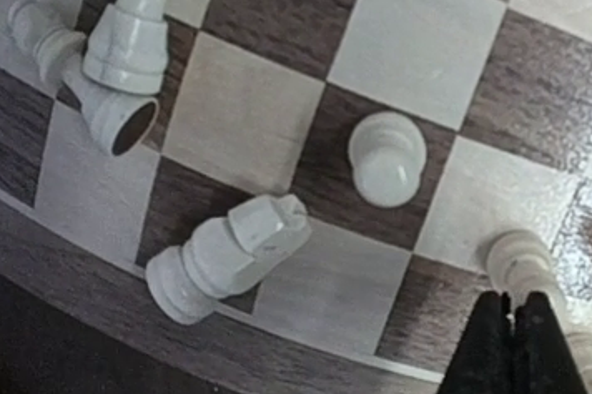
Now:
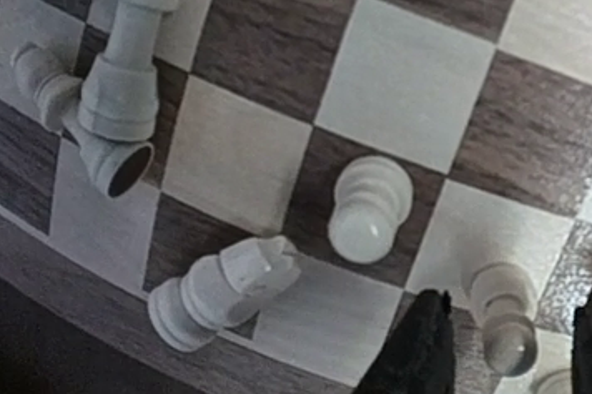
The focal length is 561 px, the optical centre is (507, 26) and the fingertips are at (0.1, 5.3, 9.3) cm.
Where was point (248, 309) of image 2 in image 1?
[255, 273]
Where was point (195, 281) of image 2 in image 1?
[200, 245]
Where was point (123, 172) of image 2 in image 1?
[128, 127]
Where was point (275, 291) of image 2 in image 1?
[283, 254]
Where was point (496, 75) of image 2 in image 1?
[506, 33]
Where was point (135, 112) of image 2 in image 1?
[146, 62]
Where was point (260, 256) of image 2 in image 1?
[273, 213]
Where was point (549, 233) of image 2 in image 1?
[556, 191]
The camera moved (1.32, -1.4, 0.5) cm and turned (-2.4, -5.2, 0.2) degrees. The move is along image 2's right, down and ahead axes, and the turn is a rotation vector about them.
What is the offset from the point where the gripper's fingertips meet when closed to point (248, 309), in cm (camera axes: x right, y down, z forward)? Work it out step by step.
Match in image 1: (255, 273)
Lens distortion: too large to triangulate
Estimated depth ≈ 10.2 cm
Right of the camera ≈ -5.6 cm
Down from the camera ≈ 6.1 cm
Offset = (right, down, depth) - fingertips = (-5.6, 6.1, 10.2) - (0.1, 5.3, 9.3) = (-5.7, 0.8, 0.9) cm
Is that point where the fingertips would close? no
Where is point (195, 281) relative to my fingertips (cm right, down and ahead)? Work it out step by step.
Match in image 1: (200, 245)
Lens distortion: too large to triangulate
Estimated depth ≈ 9.8 cm
Right of the camera ≈ -6.6 cm
Down from the camera ≈ 5.4 cm
Offset = (right, down, depth) - fingertips = (-6.6, 5.4, 9.8) - (0.1, 5.3, 9.3) = (-6.7, 0.1, 0.5) cm
Is that point where the fingertips would close? no
